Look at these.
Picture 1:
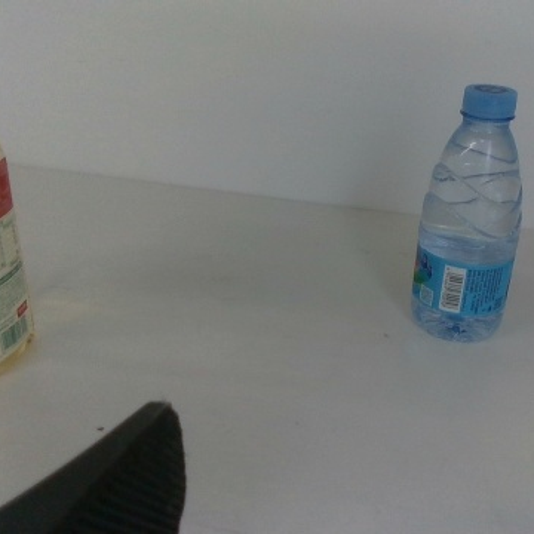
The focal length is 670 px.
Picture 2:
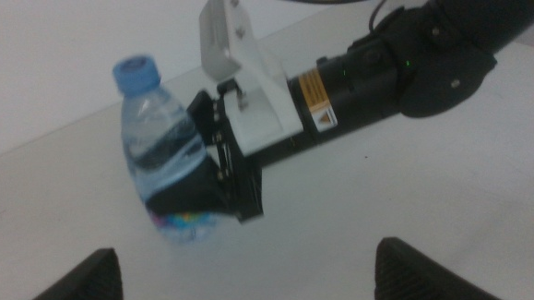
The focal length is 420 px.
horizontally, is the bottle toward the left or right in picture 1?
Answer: right
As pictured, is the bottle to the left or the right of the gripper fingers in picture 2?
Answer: left
